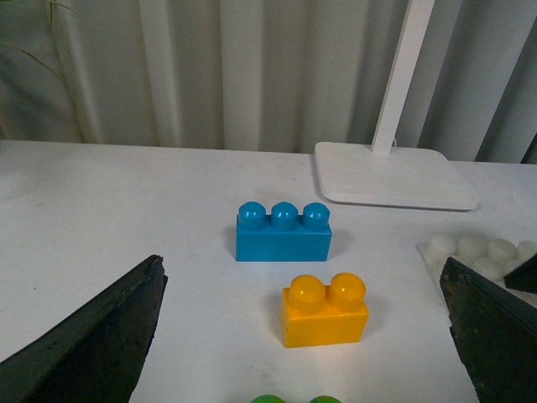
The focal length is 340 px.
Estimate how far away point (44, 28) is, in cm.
54.8
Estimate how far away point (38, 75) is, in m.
0.58
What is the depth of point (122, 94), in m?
0.60
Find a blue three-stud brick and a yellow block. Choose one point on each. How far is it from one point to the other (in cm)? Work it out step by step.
Blue three-stud brick: pixel (283, 232), depth ≈ 33.3 cm
Yellow block: pixel (325, 310), depth ≈ 25.5 cm
Difference in the image plane ≈ 6.0 cm
Depth difference = 33.3 − 25.5 = 7.8 cm
Total distance = √(difference in the image plane² + depth difference²) = √(6.0² + 7.8²) = 9.8 cm
